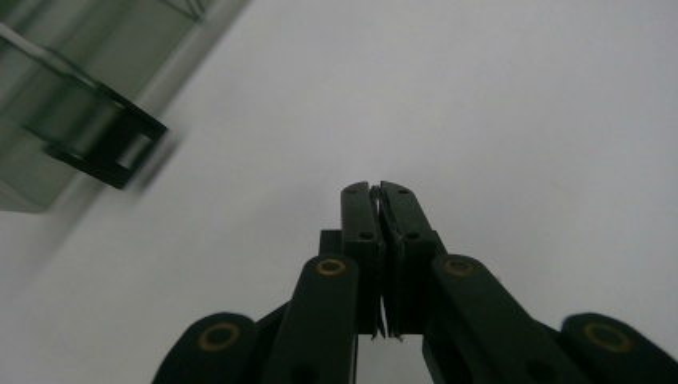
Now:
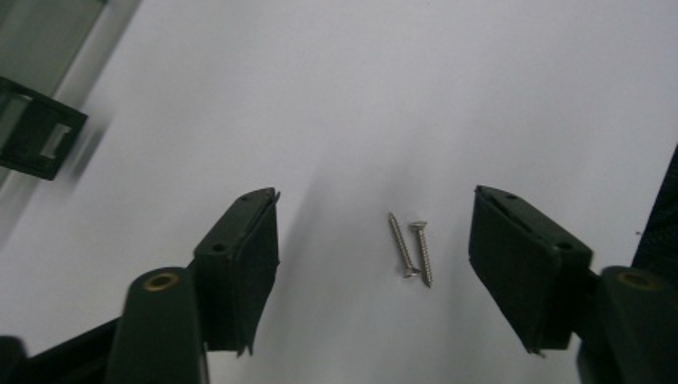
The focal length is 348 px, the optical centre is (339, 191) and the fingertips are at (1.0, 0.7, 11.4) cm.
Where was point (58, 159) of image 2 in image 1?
[132, 169]
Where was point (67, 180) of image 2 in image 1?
[135, 190]
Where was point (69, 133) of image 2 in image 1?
[146, 144]
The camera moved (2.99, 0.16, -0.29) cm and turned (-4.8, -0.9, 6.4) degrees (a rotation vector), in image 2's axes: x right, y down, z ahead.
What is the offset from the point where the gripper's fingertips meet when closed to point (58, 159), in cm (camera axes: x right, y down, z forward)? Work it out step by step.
Match in image 1: (132, 169)
Lens distortion: small
Corrected for the turn = (132, 169) rotated by (4.8, 0.9, -6.4) degrees = (135, 163)
Shift in x = 135 - 58 = 77 px
Pixels from centre = 135 - 339 = -204 px
Depth = (focal length * move right - pixels from centre * move ahead) / shift = (348 * 2.99 - (-204) * (-0.29)) / 77 = (1040.52 - 59.16) / 77 = 981.36 / 77 = 12.7 cm
Right of the camera = (x - centre x) * depth / focal length = (58 - 339) * 12.7 / 348 = -10.3 cm
Down from the camera = (y - centre y) * depth / focal length = (159 - 191) * 12.7 / 348 = -1.2 cm
From the fingertips = (right, down, depth) - fingertips = (-10.3, -1.2, 12.7) - (1.0, 0.7, 11.4) = (-11.3, -1.9, 1.3) cm
Between the fingers? no
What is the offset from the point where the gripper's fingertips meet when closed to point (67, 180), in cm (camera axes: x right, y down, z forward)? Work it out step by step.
Match in image 1: (135, 190)
Lens distortion: small
Corrected for the turn = (135, 190) rotated by (4.8, 0.9, -6.4) degrees = (142, 183)
Shift in x = 142 - 67 = 75 px
Pixels from centre = 142 - 339 = -197 px
Depth = (focal length * move right - pixels from centre * move ahead) / shift = (348 * 2.99 - (-197) * (-0.29)) / 75 = (1040.52 - 57.13) / 75 = 983.39 / 75 = 13.1 cm
Right of the camera = (x - centre x) * depth / focal length = (67 - 339) * 13.1 / 348 = -10.2 cm
Down from the camera = (y - centre y) * depth / focal length = (180 - 191) * 13.1 / 348 = -0.4 cm
From the fingertips = (right, down, depth) - fingertips = (-10.2, -0.4, 13.1) - (1.0, 0.7, 11.4) = (-11.2, -1.1, 1.7) cm
Between the fingers? no
